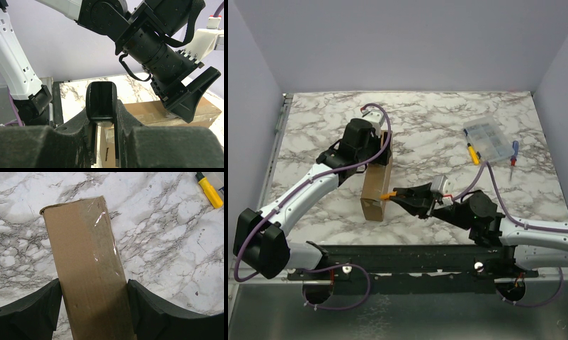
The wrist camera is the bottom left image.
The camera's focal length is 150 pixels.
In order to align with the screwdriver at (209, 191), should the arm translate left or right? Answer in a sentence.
To reach the screwdriver at (209, 191), the hand has to go right.

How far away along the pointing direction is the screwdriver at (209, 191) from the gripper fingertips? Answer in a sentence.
The approach-axis offset between the TCP and the screwdriver at (209, 191) is 28.8 cm.

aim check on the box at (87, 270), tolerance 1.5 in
Yes.

